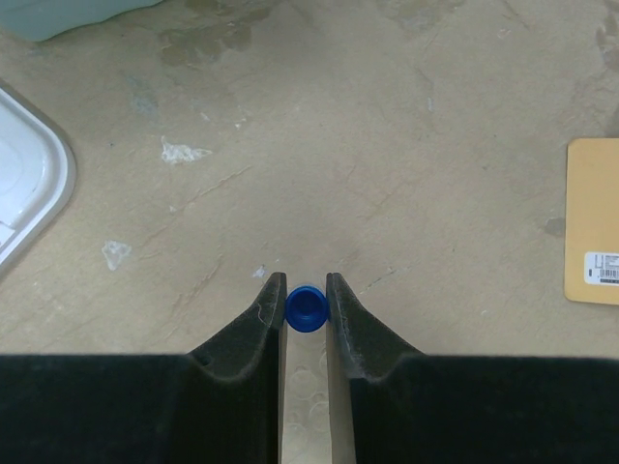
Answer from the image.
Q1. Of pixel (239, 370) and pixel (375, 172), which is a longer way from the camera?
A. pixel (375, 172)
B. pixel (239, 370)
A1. A

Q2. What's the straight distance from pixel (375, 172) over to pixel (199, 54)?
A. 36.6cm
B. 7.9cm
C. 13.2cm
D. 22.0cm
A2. C

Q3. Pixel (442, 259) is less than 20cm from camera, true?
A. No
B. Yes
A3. A

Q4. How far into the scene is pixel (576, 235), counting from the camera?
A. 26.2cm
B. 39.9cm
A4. A

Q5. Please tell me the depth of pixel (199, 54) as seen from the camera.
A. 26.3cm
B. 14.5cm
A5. A

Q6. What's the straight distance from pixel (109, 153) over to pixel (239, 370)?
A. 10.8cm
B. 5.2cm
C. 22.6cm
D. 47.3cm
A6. C

